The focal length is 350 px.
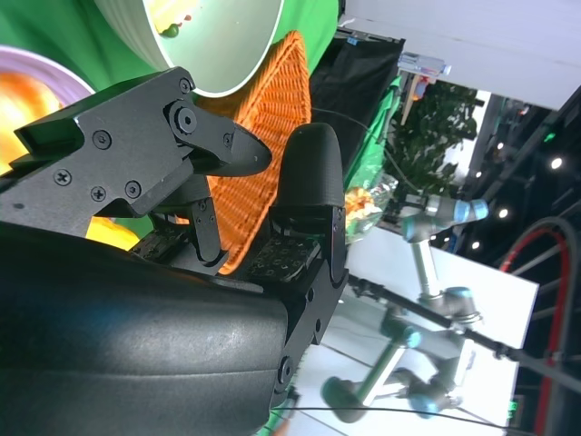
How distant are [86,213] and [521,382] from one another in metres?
4.304

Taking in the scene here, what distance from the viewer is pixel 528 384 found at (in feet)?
11.027

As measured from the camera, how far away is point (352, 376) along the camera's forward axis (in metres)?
1.783

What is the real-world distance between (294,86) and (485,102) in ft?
16.590

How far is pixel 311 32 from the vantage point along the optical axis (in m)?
0.662

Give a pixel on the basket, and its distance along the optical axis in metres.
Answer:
[273, 119], 0.559 metres

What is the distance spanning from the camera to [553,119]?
5.025m

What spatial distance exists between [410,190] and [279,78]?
2.850 ft

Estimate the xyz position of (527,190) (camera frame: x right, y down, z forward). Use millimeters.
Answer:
(3635, -426, 5473)

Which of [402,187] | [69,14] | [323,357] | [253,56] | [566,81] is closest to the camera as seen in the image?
[69,14]

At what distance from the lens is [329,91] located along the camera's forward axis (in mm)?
1144

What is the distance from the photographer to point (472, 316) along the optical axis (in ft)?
5.354

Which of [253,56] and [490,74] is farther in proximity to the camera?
[490,74]

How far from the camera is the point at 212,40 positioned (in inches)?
13.67

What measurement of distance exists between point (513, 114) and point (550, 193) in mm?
1332

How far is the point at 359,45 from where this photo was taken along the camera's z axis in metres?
1.196

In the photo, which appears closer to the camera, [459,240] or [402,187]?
[402,187]

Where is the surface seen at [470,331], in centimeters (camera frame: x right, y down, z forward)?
(41.9, 27.3, 84.0)
